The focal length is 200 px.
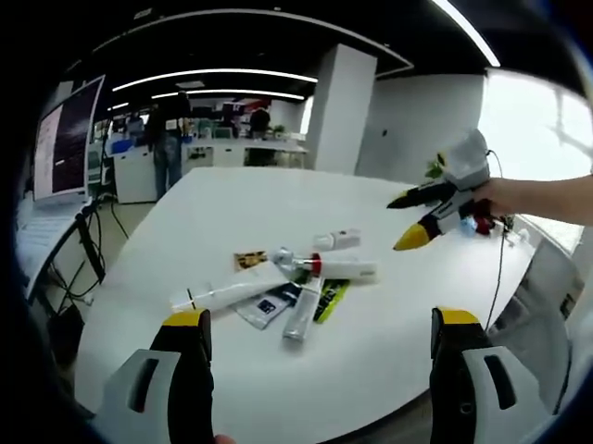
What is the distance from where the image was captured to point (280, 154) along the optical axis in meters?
3.186

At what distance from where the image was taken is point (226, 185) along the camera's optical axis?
713 mm

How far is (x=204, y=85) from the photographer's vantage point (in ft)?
12.814

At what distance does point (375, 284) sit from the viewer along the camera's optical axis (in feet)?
1.149

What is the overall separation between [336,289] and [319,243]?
5.02 inches

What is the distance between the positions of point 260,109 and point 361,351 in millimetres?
4319

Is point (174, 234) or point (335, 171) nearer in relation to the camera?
point (174, 234)

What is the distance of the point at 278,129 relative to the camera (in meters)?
4.643

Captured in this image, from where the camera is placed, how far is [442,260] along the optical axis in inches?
18.25

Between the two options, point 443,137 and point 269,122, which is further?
point 269,122

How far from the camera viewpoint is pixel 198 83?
3.684m

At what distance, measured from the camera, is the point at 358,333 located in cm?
24.7

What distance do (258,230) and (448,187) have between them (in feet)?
1.327

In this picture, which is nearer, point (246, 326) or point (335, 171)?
point (246, 326)

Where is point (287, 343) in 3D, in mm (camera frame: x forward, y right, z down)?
(218, -36, 148)

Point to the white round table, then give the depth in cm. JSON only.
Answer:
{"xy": [371, 370], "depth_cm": 19.3}

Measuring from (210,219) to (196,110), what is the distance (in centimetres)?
556.5

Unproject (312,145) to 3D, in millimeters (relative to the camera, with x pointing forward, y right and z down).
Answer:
(2771, -43, -1240)
